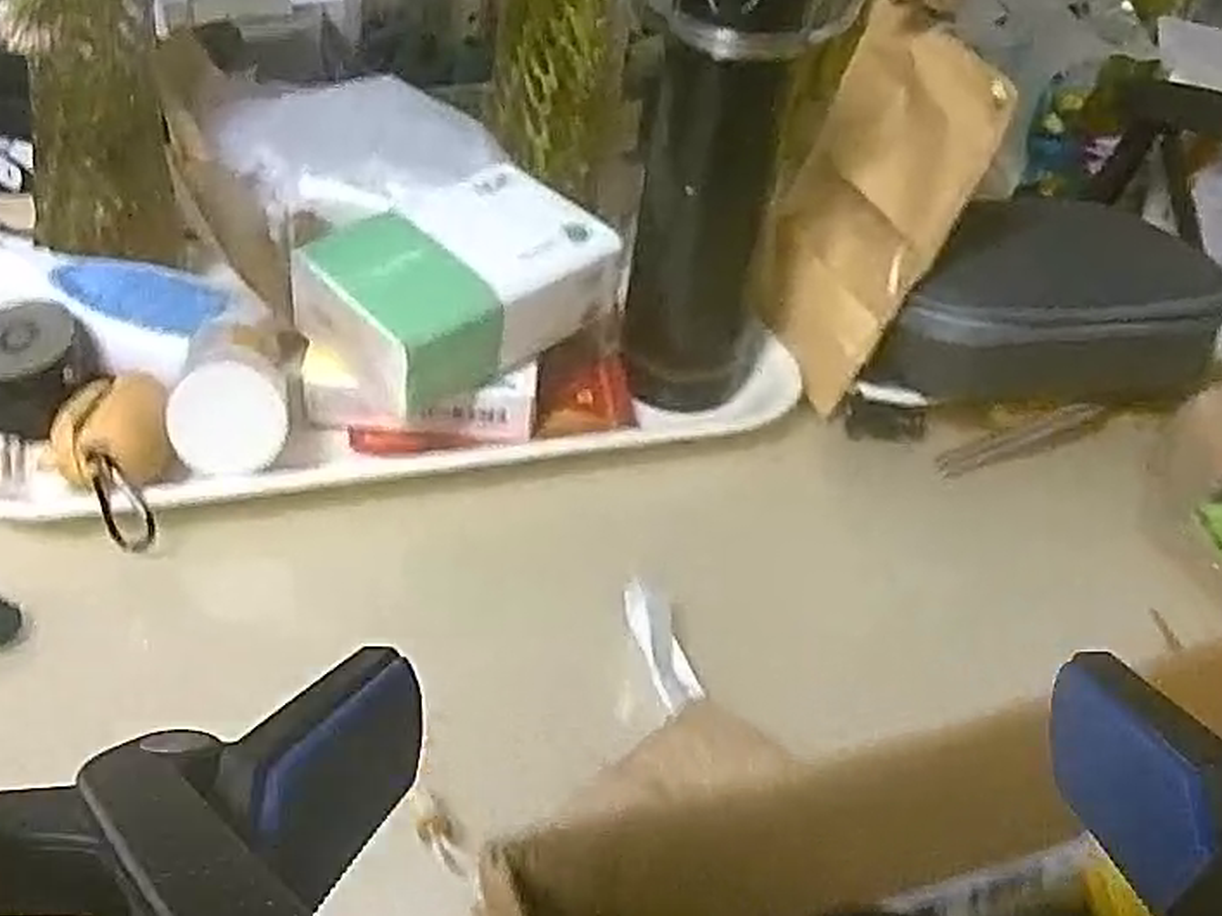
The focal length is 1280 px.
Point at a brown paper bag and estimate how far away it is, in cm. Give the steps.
Position in the image: (916, 118)
Opposite edges: (799, 366), (955, 36)
Size in pixels = √((955 - 799)² + (366 - 36)²) = 365 px
True size ≈ 19.3 cm
Depth = focal length · true size / size in pixels = 1280 · 19.3 / 365 = 67.7 cm
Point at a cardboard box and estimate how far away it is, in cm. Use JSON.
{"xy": [628, 915], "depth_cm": 23.9}
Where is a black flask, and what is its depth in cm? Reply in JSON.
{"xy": [752, 2], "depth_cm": 54.6}
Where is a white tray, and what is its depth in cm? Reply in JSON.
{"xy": [320, 462], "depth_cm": 56.2}
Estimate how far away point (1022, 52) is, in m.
0.859
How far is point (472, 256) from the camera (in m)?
0.576
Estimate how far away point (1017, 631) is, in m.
0.553
